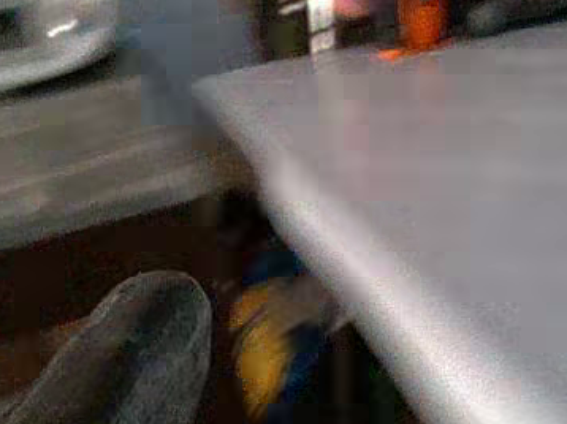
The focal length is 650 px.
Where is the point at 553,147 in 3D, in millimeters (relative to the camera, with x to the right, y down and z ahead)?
(156, -38, 360)

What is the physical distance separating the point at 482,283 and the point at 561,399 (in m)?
0.073

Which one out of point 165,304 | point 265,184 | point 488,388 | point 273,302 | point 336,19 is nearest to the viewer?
point 165,304

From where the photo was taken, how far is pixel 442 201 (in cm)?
33.0

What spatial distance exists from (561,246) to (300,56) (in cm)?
53.4

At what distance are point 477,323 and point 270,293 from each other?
2.008 feet

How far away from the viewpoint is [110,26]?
0.795 meters

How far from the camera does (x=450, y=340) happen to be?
226mm

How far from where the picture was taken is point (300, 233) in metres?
0.346

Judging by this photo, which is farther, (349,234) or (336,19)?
(336,19)

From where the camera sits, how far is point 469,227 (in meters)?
0.299

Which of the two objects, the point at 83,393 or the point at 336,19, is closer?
the point at 83,393

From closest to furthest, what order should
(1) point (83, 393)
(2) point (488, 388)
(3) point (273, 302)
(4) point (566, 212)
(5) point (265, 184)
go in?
(1) point (83, 393), (2) point (488, 388), (4) point (566, 212), (5) point (265, 184), (3) point (273, 302)

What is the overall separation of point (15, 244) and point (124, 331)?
0.364m

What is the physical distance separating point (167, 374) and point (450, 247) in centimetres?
22.2

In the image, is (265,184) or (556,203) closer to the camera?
(556,203)

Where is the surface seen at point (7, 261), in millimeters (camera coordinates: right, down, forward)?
(-167, 32, 417)

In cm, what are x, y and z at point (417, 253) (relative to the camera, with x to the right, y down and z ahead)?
(6.1, 1.9, 28.9)

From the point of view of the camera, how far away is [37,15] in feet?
2.511

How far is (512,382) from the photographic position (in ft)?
0.653

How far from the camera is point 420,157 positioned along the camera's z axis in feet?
1.280

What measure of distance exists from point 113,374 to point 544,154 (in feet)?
1.086

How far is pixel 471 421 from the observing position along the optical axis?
188mm
